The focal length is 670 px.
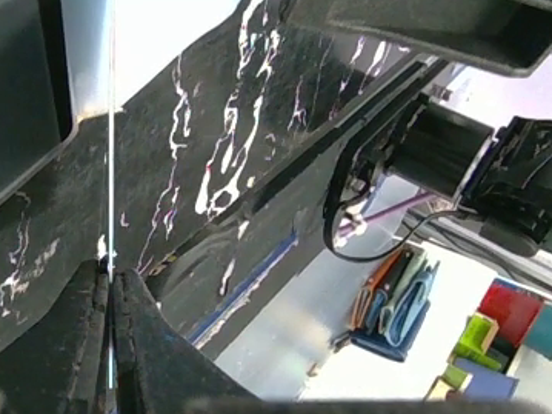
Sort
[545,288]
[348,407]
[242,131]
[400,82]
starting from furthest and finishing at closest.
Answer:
[545,288] > [400,82] > [242,131] > [348,407]

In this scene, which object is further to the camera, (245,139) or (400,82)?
(400,82)

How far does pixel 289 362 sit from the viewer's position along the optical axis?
71.1 cm

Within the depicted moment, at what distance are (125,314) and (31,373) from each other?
2.7cm

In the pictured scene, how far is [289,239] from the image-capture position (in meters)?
0.45

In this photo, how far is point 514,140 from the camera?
51.2cm

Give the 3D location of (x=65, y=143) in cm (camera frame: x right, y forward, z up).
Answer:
(-5.4, 16.6, 1.6)

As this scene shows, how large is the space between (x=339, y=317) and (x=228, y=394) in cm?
76.9

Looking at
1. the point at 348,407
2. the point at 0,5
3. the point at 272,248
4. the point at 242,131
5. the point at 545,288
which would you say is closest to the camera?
the point at 348,407

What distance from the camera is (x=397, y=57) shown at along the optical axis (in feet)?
1.50

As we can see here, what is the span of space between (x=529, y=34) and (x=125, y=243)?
14.8 centimetres

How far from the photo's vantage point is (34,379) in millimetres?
77

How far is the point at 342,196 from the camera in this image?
48.8cm

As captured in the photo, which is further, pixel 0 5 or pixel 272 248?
pixel 272 248

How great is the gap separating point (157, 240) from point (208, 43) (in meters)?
0.09

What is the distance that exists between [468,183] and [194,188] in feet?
0.96

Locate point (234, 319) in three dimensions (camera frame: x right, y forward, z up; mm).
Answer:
(-27, 422, -70)

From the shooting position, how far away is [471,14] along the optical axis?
0.22 meters

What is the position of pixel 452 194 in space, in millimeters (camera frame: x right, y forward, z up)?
(122, 518, 9)

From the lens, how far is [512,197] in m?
0.48

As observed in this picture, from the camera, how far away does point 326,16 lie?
0.20 m

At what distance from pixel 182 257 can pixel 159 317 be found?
197 millimetres
